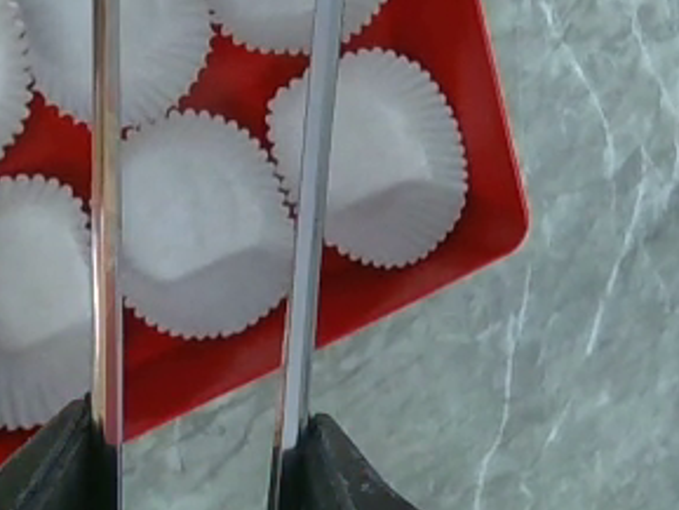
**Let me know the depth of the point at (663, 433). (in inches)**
18.6 inches

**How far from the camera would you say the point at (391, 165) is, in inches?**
14.0 inches

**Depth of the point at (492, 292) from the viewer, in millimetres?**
409 millimetres

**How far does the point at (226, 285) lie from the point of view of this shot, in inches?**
13.0 inches

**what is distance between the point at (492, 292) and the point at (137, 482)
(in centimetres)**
17.2 centimetres

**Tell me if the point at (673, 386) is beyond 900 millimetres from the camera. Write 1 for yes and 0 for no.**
0

